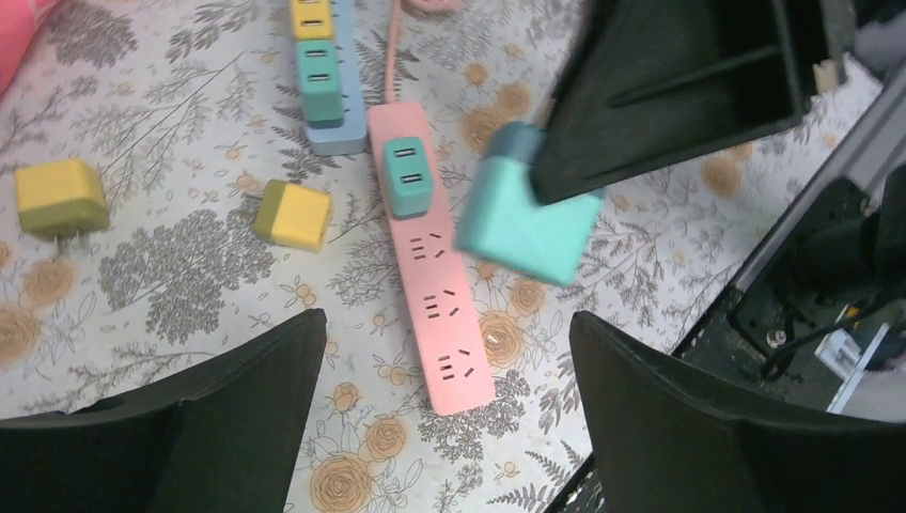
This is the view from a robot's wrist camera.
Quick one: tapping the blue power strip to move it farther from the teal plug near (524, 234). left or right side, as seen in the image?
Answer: right
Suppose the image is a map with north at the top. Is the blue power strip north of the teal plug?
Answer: yes
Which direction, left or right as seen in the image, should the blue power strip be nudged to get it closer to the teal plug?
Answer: right
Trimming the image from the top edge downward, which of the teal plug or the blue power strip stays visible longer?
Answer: the teal plug
